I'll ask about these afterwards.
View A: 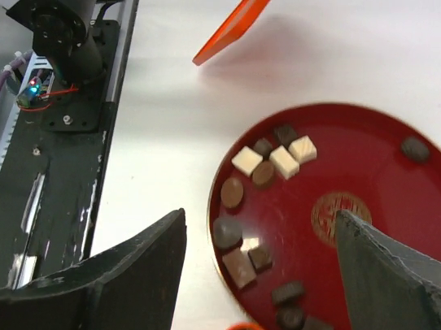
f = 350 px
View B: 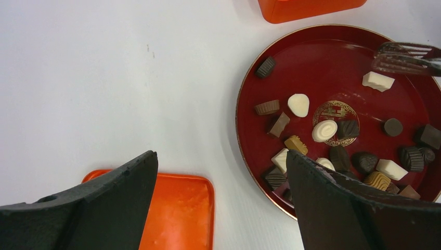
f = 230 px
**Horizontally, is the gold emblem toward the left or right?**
right

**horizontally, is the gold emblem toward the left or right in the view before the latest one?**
right

